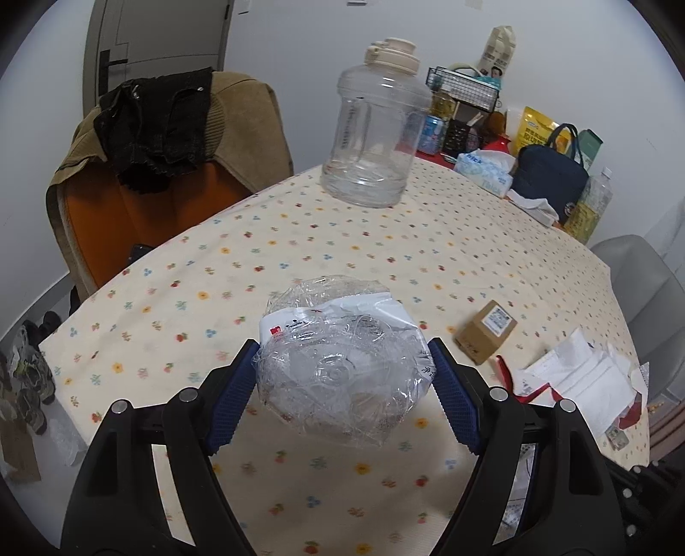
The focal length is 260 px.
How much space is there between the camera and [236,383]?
8.5 centimetres

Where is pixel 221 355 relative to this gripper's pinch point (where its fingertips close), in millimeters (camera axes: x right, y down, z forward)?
(-76, 17, 18)

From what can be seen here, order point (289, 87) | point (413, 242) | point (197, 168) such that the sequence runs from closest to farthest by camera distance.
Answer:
point (413, 242)
point (197, 168)
point (289, 87)

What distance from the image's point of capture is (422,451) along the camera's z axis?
12.5 centimetres

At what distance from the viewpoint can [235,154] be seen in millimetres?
423

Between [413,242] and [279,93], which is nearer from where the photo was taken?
[413,242]

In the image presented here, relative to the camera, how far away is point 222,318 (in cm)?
16.9

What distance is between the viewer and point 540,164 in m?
0.52

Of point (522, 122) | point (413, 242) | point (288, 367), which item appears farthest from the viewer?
point (522, 122)

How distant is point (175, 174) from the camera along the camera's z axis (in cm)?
38.1

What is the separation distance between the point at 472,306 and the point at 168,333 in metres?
0.25

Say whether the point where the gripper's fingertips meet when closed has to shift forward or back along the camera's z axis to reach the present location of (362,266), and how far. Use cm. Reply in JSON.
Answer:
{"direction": "forward", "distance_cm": 10.9}

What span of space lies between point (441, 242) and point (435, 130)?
48.3 centimetres

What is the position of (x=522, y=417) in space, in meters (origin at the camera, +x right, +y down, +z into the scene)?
(0.055, 0.043, 0.057)

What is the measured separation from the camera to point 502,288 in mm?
256

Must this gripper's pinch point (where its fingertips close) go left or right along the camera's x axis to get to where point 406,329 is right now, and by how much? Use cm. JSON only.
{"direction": "right", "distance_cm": 2.8}

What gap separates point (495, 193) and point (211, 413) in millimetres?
627

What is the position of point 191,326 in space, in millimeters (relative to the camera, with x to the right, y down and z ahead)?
(-104, 36, 157)

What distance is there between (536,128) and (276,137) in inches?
31.04

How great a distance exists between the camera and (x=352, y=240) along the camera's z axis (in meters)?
0.27

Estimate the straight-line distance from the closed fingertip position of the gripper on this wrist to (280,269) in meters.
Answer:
0.11

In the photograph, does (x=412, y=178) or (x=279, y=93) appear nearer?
(x=412, y=178)

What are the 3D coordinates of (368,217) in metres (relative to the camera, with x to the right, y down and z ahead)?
(0.031, -0.067, 0.309)

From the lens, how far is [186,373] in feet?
0.43

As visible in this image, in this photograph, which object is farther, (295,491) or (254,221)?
(254,221)

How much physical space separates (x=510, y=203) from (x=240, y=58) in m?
1.52

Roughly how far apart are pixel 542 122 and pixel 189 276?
978mm
